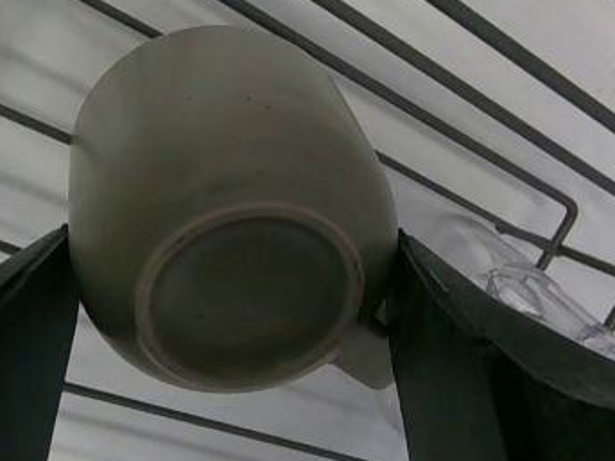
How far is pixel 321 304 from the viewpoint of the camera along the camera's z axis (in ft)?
0.426

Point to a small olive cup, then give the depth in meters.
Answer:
(230, 208), 0.114 meters

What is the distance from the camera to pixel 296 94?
0.422ft

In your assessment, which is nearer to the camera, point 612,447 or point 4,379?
point 612,447

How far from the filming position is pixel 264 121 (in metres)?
0.121

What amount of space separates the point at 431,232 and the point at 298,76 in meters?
0.113

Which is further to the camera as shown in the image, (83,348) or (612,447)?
(83,348)

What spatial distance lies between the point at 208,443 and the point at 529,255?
13.0 cm

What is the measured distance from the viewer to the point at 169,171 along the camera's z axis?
0.116 m

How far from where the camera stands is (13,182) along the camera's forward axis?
0.177 meters

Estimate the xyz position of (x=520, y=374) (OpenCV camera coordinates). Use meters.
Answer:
(0.022, 0.015, 0.078)

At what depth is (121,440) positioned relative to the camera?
22.0cm

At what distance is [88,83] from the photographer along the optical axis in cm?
17.5

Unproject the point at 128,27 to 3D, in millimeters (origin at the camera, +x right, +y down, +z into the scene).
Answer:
(-46, -52, 174)

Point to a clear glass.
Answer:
[535, 291]

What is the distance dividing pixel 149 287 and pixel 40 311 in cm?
2.0

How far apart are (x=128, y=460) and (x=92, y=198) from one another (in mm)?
127

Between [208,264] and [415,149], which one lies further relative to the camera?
[415,149]

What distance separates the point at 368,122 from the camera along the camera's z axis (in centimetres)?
21.5
